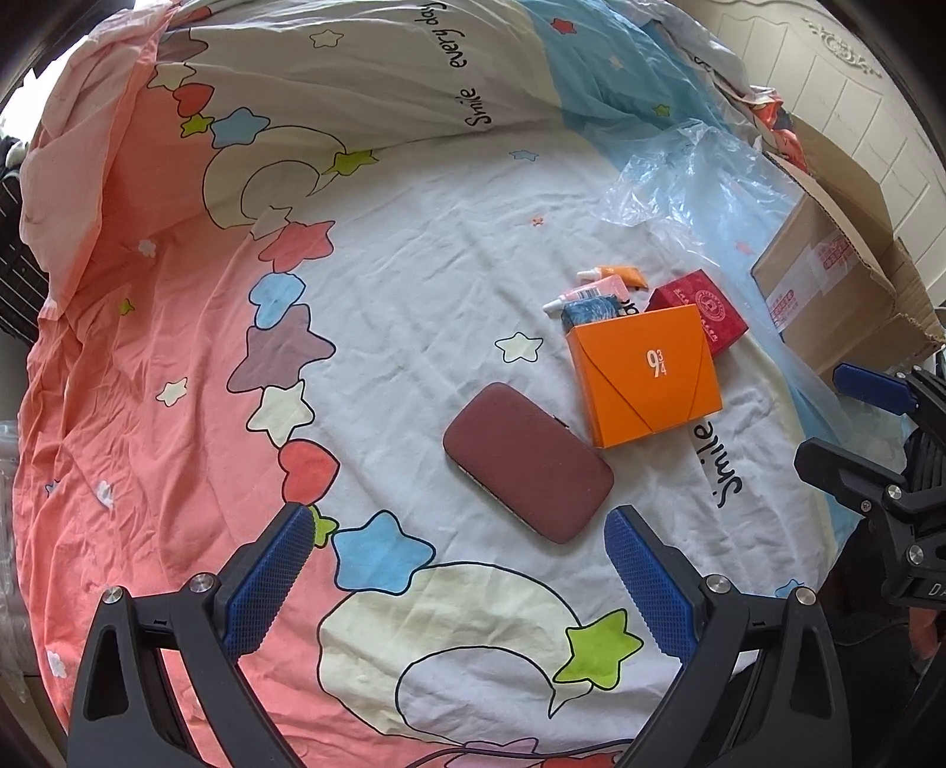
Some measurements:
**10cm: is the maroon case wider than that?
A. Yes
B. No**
B.

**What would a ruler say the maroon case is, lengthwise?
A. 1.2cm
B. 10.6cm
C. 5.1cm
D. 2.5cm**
B.

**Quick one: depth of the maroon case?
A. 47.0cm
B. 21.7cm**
B.

